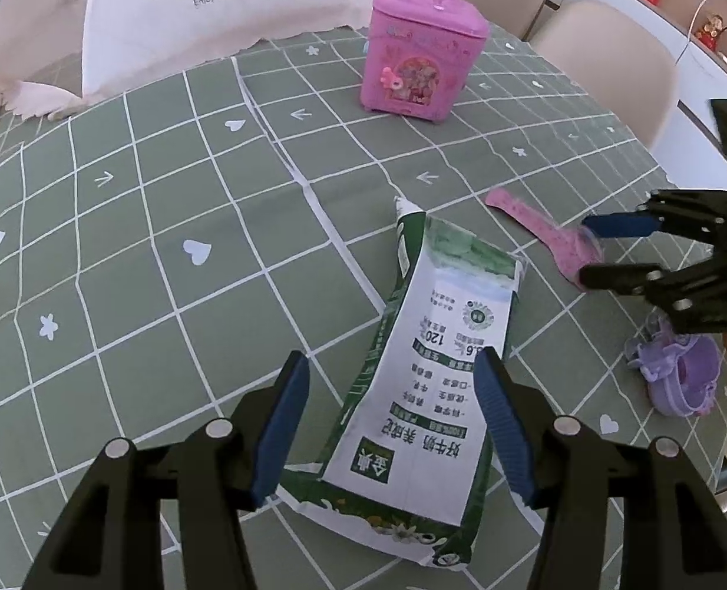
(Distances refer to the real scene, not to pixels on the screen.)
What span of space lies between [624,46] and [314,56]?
821 millimetres

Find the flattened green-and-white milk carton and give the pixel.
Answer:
(428,395)

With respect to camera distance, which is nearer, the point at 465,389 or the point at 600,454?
the point at 600,454

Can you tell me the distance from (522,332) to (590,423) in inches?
2.70

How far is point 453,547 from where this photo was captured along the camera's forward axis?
108mm

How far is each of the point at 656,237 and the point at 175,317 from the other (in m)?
0.381

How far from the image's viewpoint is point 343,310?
176 millimetres

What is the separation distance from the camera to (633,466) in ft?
0.200

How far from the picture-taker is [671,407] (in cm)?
15.7

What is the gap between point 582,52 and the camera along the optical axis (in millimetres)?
618

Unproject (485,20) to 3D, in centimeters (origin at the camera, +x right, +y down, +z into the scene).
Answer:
(8.1, -18.9, 18.7)

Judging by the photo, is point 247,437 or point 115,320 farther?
point 115,320

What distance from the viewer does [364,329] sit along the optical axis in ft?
0.568

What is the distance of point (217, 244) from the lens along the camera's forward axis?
18.0 cm

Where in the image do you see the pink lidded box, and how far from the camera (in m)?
(422,60), 0.204 m

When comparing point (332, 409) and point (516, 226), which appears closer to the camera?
point (332, 409)

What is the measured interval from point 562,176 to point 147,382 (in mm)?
325

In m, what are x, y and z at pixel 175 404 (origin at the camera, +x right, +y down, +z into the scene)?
(-0.085, 0.050, 0.142)

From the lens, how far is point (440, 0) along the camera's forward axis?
0.602 ft
